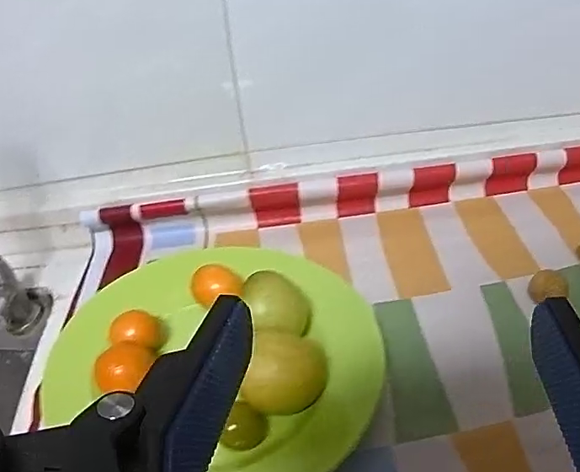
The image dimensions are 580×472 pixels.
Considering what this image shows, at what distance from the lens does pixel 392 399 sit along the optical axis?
0.29 metres

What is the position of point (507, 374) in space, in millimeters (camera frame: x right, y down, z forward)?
(128, 88, 288)

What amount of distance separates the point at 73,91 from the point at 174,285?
18.0 centimetres

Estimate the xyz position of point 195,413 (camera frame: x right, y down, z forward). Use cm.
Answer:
(-1.8, 3.2, 8.9)

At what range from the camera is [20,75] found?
382mm

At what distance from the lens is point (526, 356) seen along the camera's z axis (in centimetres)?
29.5

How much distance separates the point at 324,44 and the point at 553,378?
13.33 inches

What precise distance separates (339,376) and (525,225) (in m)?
0.22

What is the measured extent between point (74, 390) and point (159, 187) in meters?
0.20

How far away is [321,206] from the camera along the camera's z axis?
44.1 centimetres

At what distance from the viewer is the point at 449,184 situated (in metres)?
0.43

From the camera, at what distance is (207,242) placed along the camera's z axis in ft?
1.46

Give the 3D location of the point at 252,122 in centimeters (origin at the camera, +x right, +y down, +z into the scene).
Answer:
(-3.2, -9.2, 41.9)

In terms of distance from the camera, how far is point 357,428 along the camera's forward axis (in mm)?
258

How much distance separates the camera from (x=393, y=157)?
43.3cm

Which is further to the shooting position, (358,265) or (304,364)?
(358,265)

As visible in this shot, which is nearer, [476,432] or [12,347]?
[476,432]

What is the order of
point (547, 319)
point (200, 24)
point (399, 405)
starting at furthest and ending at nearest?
1. point (200, 24)
2. point (399, 405)
3. point (547, 319)

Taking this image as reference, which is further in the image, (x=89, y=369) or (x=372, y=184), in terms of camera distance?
(x=372, y=184)

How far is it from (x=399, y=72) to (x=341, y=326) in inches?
8.25

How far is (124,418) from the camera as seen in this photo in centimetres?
8.1

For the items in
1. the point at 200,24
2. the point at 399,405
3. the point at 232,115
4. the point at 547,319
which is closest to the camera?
the point at 547,319

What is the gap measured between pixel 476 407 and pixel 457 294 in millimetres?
98
